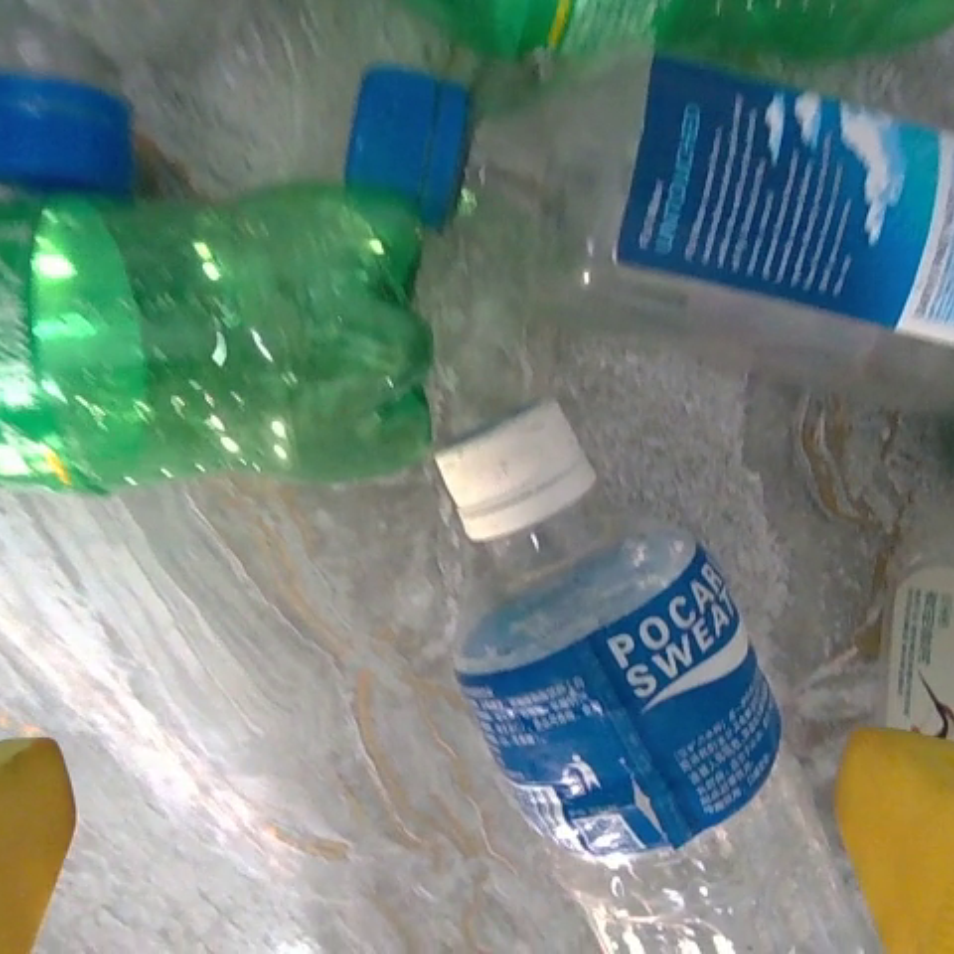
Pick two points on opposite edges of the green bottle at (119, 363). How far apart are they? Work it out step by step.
Physical size ≈ 5.5 cm
Endpoints: (112, 201), (125, 485)
Size in pixels = √((125 − 112)² + (485 − 201)²) = 284 px
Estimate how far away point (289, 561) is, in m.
0.199
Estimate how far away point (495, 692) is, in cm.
15.7
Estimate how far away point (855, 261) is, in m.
0.151
